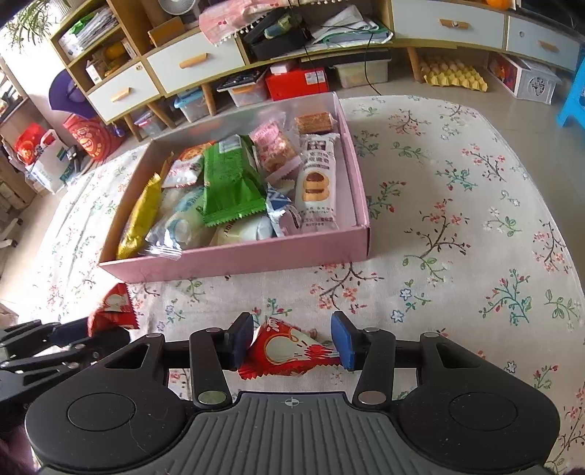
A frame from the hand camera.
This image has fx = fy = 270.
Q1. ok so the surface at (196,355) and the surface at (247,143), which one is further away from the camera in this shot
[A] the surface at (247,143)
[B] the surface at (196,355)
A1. [A] the surface at (247,143)

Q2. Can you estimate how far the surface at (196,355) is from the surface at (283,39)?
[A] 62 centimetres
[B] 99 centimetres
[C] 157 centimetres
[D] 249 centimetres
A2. [B] 99 centimetres

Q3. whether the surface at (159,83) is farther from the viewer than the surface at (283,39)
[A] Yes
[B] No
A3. [A] Yes

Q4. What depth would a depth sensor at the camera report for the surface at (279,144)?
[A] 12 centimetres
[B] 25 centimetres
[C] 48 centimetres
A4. [B] 25 centimetres

